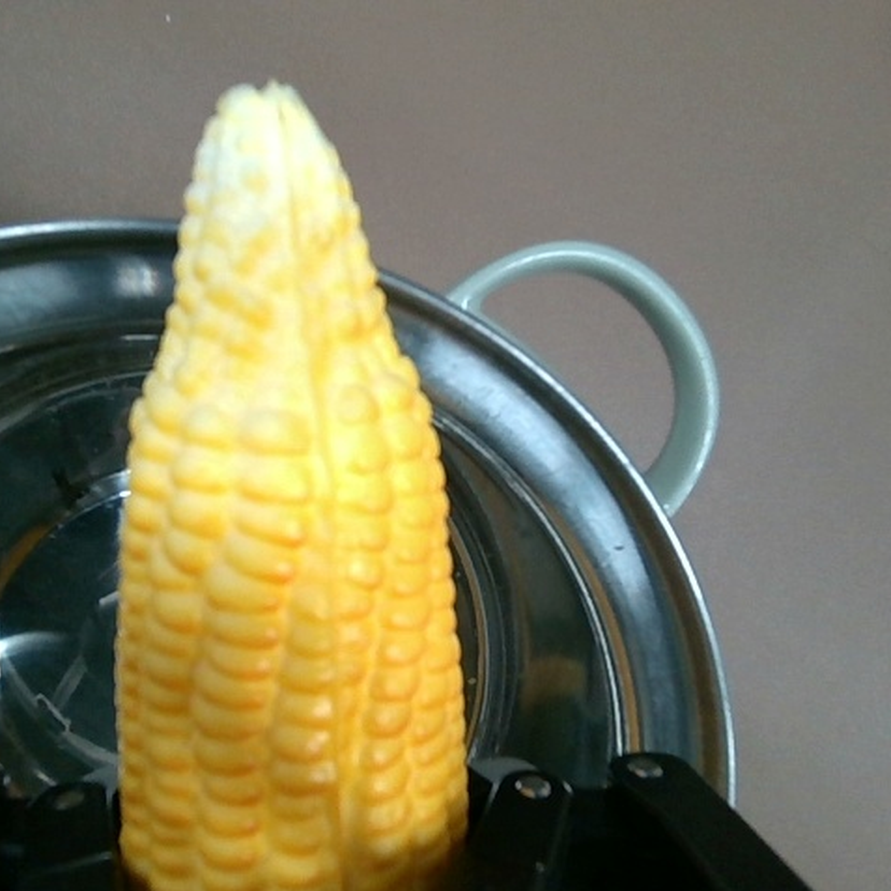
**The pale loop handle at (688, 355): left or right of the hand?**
Right.

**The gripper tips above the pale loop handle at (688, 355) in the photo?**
No.

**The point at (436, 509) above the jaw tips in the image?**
Yes.

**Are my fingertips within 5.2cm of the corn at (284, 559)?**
No.

